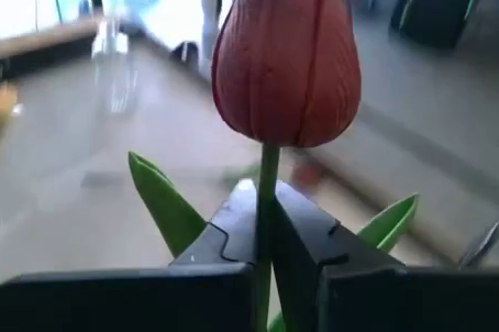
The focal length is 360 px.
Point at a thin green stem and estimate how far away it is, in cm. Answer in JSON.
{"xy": [269, 151], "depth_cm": 9.4}
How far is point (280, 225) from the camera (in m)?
0.082
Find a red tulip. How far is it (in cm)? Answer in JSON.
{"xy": [287, 77], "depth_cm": 8.2}
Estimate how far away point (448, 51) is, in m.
2.703
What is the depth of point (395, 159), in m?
1.802
